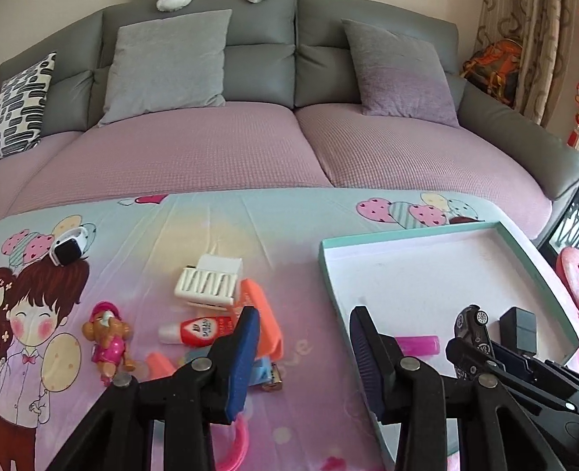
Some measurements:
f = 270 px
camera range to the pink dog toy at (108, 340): 0.168 metres
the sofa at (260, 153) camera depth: 0.492 metres
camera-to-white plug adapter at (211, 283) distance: 0.214 metres
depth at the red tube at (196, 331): 0.207 metres
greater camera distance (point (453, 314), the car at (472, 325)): point (453, 314)
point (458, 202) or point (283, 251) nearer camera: point (283, 251)
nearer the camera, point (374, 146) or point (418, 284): point (418, 284)
